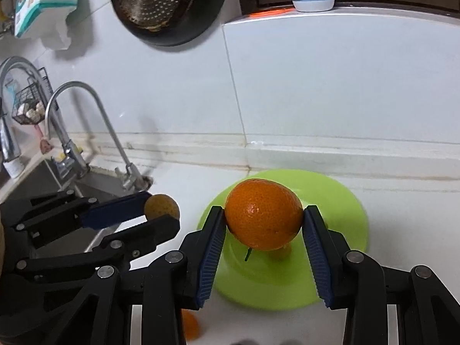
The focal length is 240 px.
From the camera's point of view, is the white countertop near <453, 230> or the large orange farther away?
The white countertop.
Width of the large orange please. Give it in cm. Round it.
About 4 centimetres.
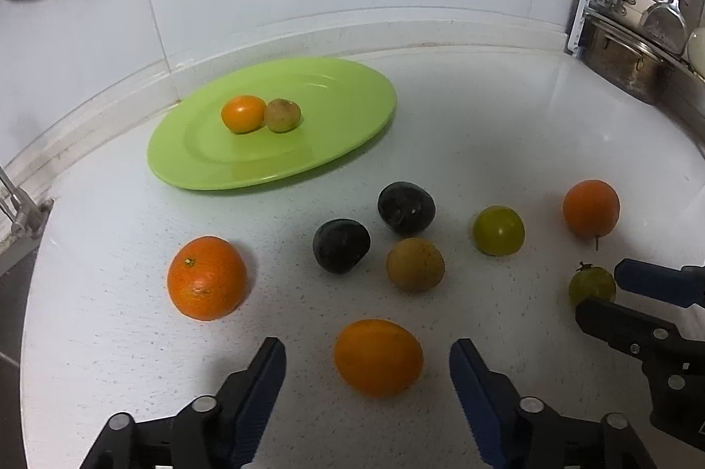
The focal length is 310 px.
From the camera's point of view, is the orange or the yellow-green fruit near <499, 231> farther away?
The yellow-green fruit.
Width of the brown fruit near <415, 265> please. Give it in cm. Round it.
About 3 centimetres.
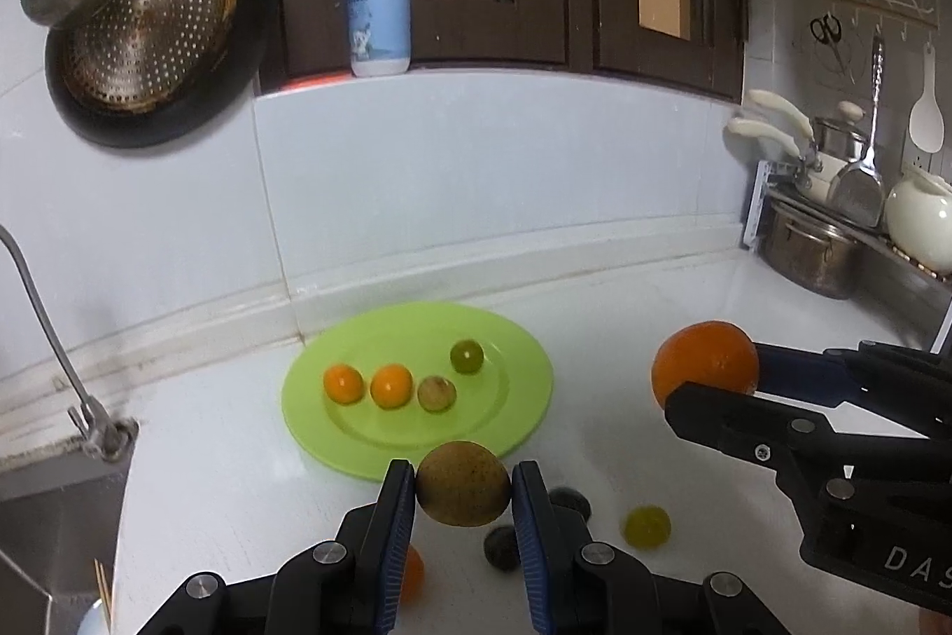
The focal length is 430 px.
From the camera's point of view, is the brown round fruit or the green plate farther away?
The green plate.
